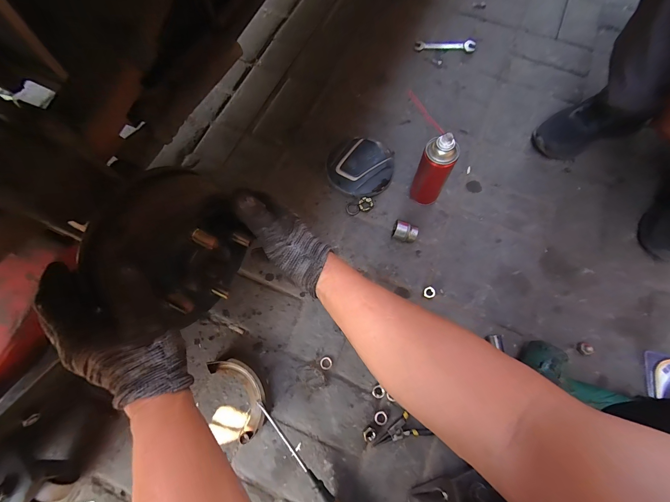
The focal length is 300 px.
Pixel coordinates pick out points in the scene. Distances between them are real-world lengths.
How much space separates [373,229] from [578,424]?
46.0 centimetres

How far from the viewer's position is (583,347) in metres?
0.53

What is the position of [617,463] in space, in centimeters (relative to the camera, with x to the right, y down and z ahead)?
(16.1, 12.1, 16.8)

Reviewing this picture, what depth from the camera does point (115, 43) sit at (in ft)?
0.99

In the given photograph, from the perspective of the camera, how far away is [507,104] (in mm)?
725

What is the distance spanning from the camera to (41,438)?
465mm

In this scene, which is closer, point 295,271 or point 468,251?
point 295,271

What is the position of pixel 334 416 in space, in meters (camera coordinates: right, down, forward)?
(-0.001, 0.282, 0.506)

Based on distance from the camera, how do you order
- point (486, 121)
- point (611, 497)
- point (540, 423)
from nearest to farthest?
point (611, 497)
point (540, 423)
point (486, 121)

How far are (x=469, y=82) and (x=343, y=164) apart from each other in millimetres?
410

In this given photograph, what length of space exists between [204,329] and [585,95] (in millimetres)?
1014

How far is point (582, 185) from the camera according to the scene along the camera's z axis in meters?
0.65

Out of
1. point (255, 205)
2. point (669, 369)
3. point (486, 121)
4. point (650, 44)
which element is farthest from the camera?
point (486, 121)

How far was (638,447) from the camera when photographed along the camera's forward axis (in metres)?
0.17

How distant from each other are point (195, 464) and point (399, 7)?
106.6 centimetres

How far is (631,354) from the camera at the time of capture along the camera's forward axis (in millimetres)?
537

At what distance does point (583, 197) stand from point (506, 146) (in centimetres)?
19.5

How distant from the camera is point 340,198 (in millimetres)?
636

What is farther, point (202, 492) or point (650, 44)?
point (650, 44)

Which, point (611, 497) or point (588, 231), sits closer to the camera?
point (611, 497)

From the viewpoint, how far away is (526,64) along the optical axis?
752 millimetres

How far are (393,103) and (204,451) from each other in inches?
29.42

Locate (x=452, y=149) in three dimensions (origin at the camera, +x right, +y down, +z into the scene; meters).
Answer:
(0.197, -0.170, 0.496)
